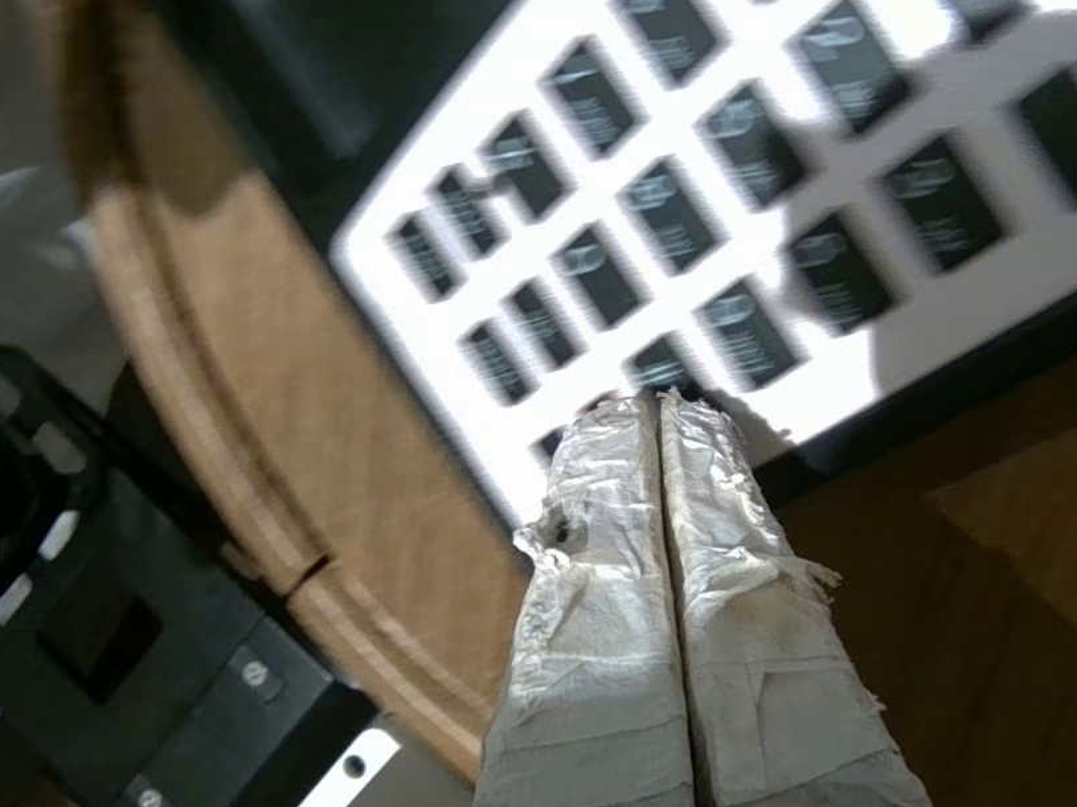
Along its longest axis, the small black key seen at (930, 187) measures 0.015 m.
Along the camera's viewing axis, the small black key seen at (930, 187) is 0.103 m out.
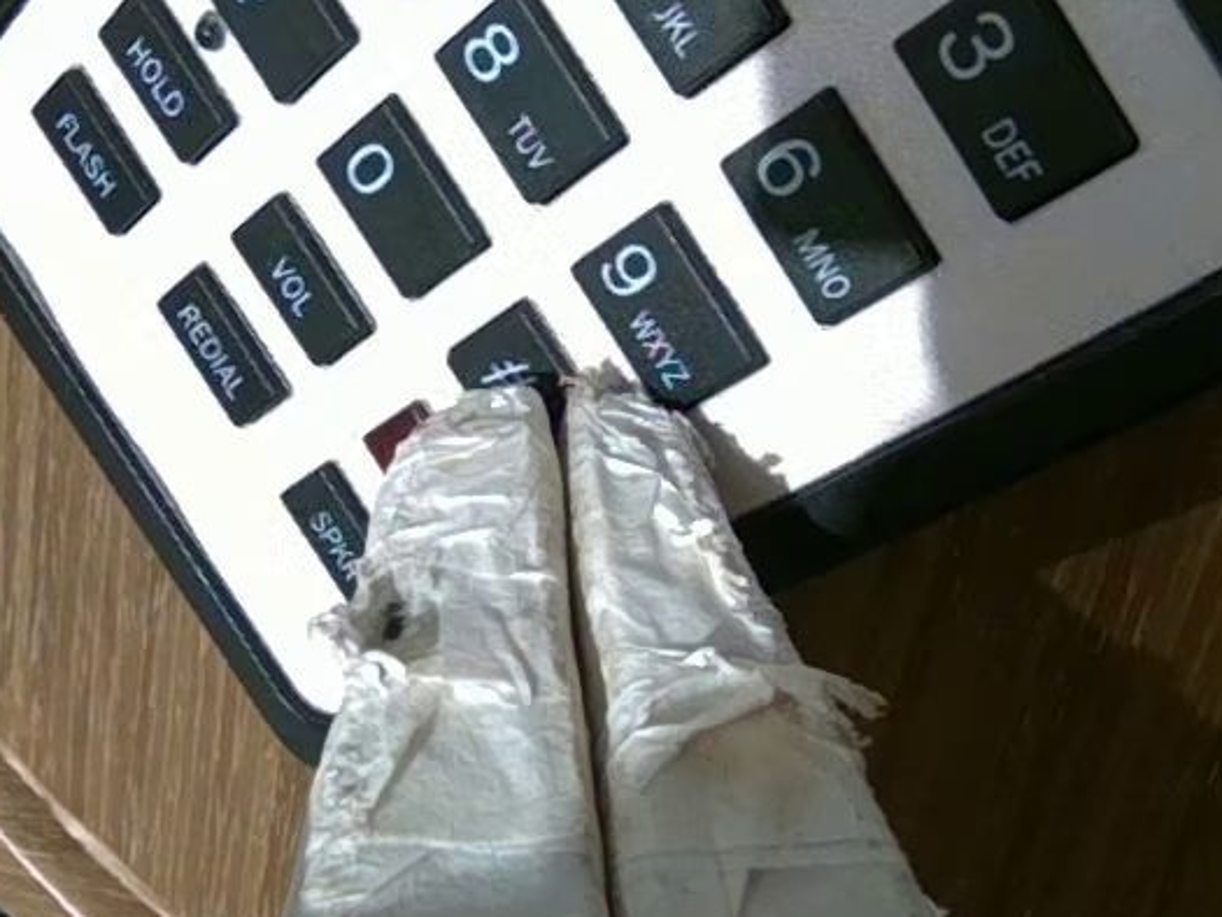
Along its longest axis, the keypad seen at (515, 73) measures 0.015 m.
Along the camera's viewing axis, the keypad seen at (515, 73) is 0.121 m out.
